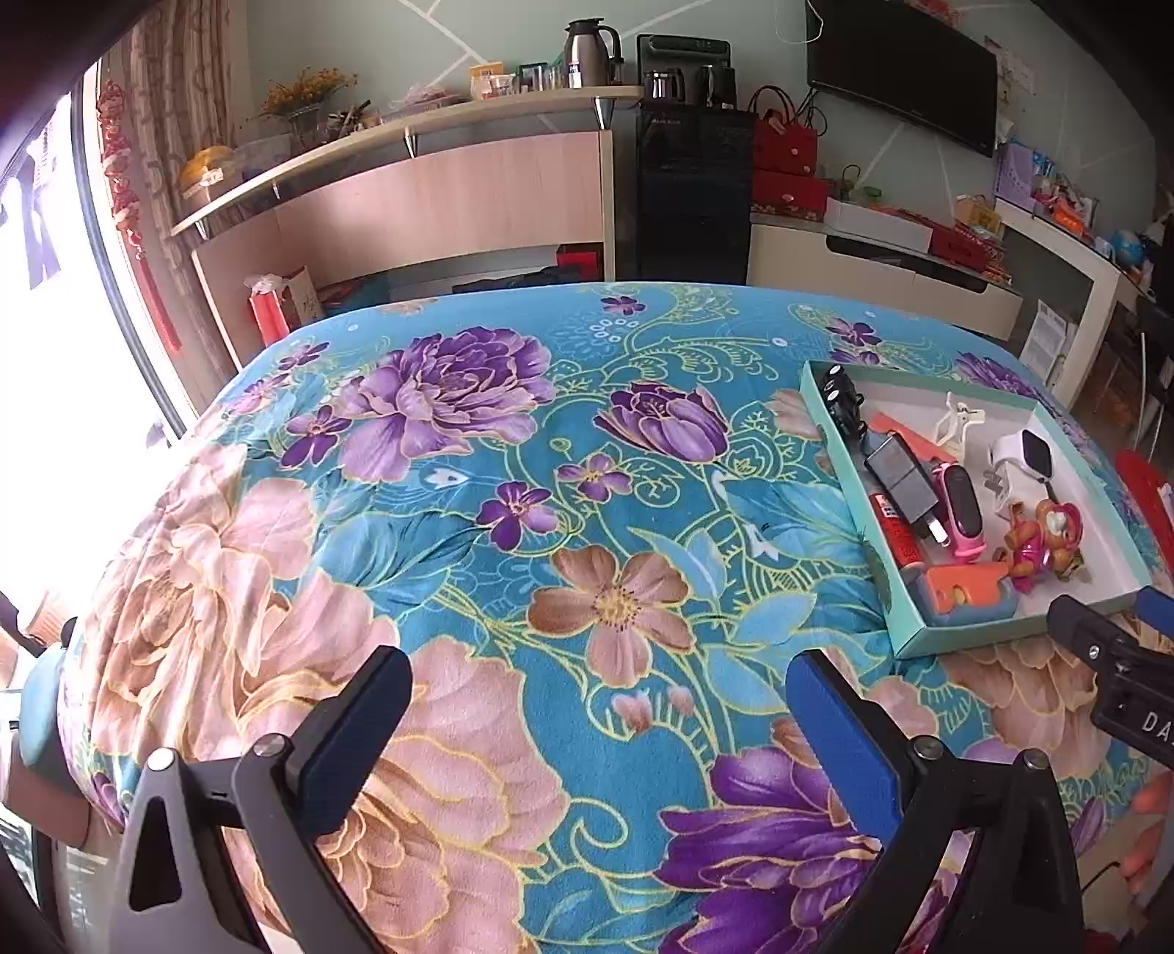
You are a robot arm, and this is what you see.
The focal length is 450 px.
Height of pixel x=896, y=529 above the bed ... 2.1 cm
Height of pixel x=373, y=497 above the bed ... 0.0 cm
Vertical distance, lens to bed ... 18.4 cm
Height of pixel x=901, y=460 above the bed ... 3.9 cm
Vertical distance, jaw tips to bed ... 6.3 cm
